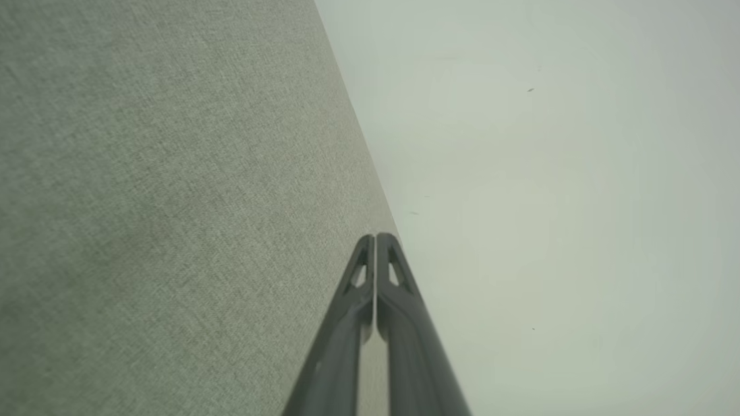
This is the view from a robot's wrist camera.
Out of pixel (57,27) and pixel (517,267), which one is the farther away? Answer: pixel (517,267)
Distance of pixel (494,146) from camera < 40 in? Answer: yes
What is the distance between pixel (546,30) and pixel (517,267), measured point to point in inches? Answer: 18.2 in
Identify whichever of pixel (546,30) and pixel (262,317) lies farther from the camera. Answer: pixel (546,30)
